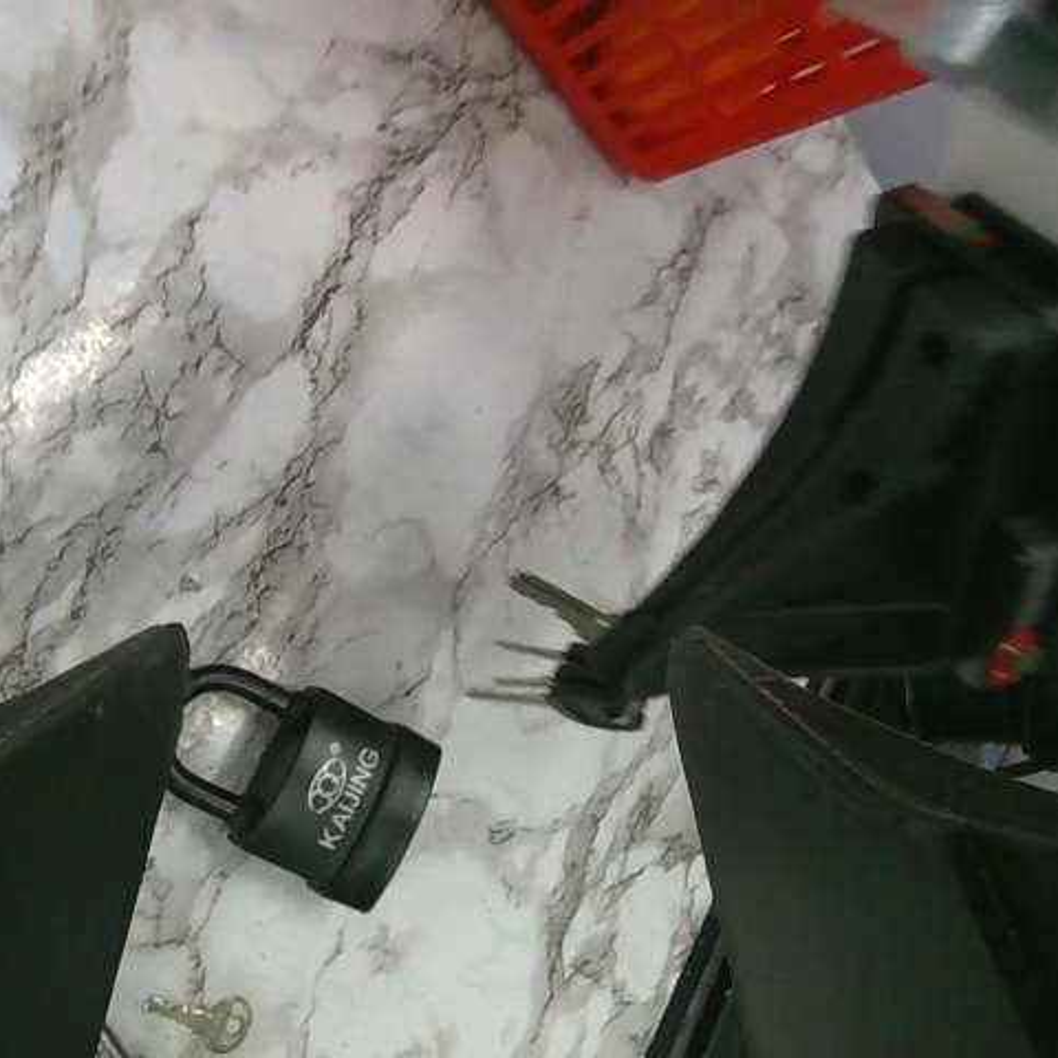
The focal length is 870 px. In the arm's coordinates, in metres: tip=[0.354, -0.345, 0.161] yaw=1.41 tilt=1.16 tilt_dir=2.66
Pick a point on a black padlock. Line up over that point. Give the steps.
Black padlock: at (331, 805)
Spot straight below the gripper: (173, 669)
Gap right in the image ≈ 0.042 m
Gap up in the image ≈ -0.041 m
Image right, in the arm's axes = (cos(yaw), sin(yaw)) = (cos(1.41), sin(1.41)) = (0.160, 0.987)
Image up, in the arm's axes = (-sin(yaw), cos(yaw)) = (-0.987, 0.160)
Move = gap right × image right + gap up × image up = 0.042 × (0.160, 0.987) + (-0.041) × (-0.987, 0.160) = (0.047, 0.035) m
New position = tip + move = (0.354, -0.345) + (0.047, 0.035) = (0.401, -0.310) m
Length of the move = √(0.047² + 0.035²) = 0.059 m
Lined up already (within 0.02 m)? 0.059 ≥ 0.02, so no
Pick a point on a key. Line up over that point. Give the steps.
Key: at (223, 1023)
Spot straight below the gripper: (173, 669)
Gap right in the image ≈ 0.022 m
Gap up in the image ≈ -0.106 m
Image right, in the arm's axes = (cos(yaw), sin(yaw)) = (cos(1.41), sin(1.41)) = (0.160, 0.987)
Image up, in the arm's axes = (-sin(yaw), cos(yaw)) = (-0.987, 0.160)
Move = gap right × image right + gap up × image up = 0.022 × (0.160, 0.987) + (-0.106) × (-0.987, 0.160) = (0.108, 0.005) m
New position = tip + move = (0.354, -0.345) + (0.108, 0.005) = (0.462, -0.340) m
Length of the move = √(0.108² + 0.005²) = 0.108 m
Lined up already (within 0.02 m)? 0.108 ≥ 0.02, so no
